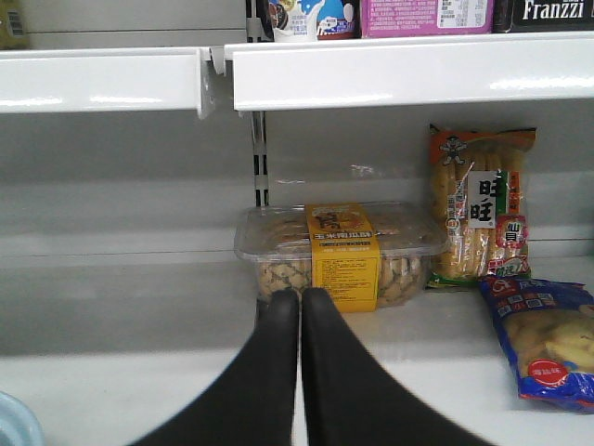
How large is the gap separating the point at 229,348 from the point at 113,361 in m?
0.116

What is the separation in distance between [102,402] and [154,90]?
0.311 metres

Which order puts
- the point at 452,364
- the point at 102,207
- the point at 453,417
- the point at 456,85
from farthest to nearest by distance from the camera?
1. the point at 102,207
2. the point at 452,364
3. the point at 453,417
4. the point at 456,85

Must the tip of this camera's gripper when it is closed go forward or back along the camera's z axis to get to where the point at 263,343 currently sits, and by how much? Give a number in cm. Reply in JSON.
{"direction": "back", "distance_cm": 3.2}

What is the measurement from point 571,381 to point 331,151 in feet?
1.215

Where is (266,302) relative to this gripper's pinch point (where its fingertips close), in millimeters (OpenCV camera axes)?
(-39, 83, 430)

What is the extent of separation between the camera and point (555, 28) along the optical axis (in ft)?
0.923

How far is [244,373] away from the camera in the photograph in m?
0.078

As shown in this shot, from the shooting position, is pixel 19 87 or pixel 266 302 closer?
pixel 19 87

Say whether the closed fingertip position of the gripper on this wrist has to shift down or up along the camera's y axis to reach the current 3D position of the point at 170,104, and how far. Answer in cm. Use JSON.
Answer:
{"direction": "up", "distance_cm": 8.4}

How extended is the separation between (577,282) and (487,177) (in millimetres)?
184

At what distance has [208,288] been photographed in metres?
0.606

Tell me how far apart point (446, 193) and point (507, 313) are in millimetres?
163

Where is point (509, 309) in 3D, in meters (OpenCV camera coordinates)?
(0.220, 0.107, 0.487)

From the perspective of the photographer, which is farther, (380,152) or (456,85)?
(380,152)

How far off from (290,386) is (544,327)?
1.454 ft

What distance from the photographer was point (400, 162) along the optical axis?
628mm

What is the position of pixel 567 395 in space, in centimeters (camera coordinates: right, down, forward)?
(21.3, 14.9, 37.0)

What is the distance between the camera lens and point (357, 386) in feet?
0.242

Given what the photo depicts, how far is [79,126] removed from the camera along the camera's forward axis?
23.75 inches

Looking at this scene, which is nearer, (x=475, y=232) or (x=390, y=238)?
(x=390, y=238)

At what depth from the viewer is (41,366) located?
0.466m

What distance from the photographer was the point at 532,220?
662 mm

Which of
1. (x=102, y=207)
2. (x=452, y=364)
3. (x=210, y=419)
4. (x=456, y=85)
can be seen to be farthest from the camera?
(x=102, y=207)

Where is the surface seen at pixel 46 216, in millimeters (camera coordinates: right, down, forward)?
(-353, 12, 648)

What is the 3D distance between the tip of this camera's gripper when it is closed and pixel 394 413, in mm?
56

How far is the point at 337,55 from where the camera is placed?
220 mm
